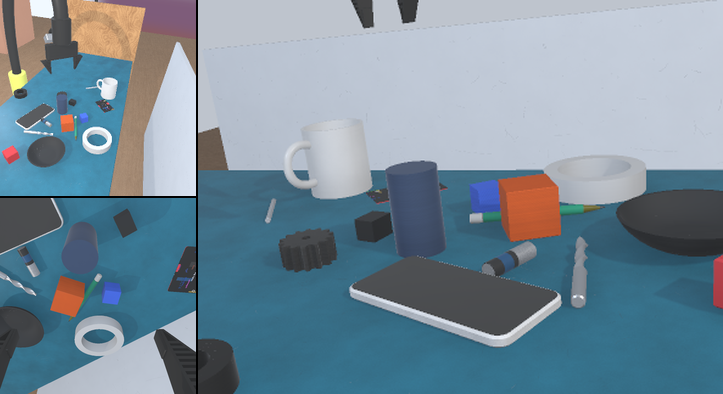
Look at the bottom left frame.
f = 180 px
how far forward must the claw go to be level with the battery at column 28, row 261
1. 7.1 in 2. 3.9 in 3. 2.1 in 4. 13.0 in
1
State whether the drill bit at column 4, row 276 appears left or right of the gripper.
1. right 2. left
2
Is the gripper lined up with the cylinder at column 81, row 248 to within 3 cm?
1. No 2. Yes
2
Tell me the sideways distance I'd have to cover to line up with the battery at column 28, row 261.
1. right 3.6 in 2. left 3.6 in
2
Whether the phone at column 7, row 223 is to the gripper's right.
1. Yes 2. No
2
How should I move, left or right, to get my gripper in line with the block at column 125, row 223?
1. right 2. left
1
